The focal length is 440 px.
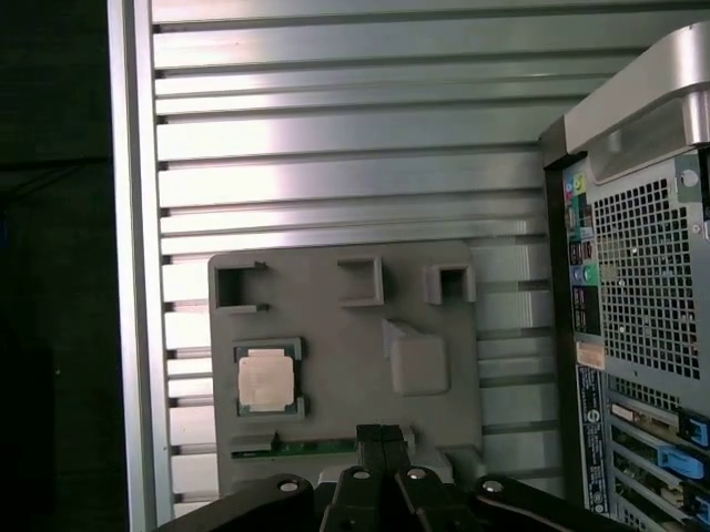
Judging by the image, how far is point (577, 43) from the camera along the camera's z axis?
0.380 meters

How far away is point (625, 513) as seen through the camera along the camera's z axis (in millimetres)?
331

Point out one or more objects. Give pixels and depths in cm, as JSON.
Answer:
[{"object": "thin green memory stick", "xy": [301, 448], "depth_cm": 34.6}]

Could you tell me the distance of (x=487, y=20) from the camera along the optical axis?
38.0 centimetres

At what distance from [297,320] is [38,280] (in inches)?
46.06

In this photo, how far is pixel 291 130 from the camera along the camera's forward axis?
1.230 feet

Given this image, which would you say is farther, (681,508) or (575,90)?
(575,90)

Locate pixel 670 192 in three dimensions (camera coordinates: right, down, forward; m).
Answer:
(0.175, -0.043, 0.240)

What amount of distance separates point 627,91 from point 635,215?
0.245 ft

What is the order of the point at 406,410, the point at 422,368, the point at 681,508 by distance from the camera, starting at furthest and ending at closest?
the point at 406,410 → the point at 681,508 → the point at 422,368

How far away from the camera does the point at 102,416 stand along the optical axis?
1.179 metres

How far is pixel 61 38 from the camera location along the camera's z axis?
48.10 inches

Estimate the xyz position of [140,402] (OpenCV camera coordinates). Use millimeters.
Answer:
(-178, 111, 366)

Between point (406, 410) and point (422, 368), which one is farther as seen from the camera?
point (406, 410)

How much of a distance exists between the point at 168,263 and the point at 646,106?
0.355 metres

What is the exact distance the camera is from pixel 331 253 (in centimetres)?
36.6

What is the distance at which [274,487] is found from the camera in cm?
10.5

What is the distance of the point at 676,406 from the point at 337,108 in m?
0.319
